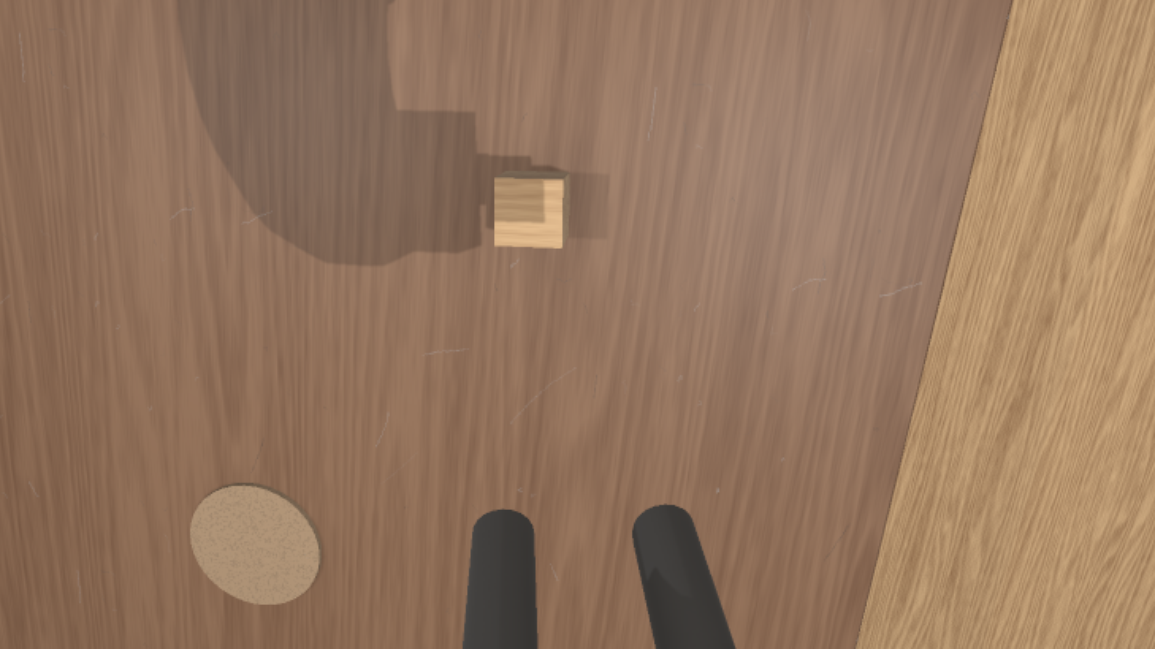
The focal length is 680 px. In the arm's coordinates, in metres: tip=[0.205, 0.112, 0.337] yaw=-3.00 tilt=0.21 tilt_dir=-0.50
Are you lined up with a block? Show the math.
Block: at (531, 209)
Spot straight below the gripper: (622, 224)
Gap right in the picture ≈ -0.049 m
Gap up in the picture ≈ 0.014 m
Picture right, in the arm's axes = (cos(yaw), sin(yaw)) = (cos(-3.00), sin(-3.00)) = (-0.990, -0.141)
Picture up, in the arm's axes = (-sin(yaw), cos(yaw)) = (0.141, -0.990)
Move = gap right × picture right + gap up × picture up = -0.049 × (-0.990, -0.141) + 0.014 × (0.141, -0.990) = (0.050, -0.007) m
Goal = tip + move = (0.205, 0.112) + (0.050, -0.007) = (0.255, 0.105) m
Length of the move = √(0.050² + (-0.007)²) = 0.050 m
Lined up (within 0.02 m)? 0.050 ≥ 0.02, so no
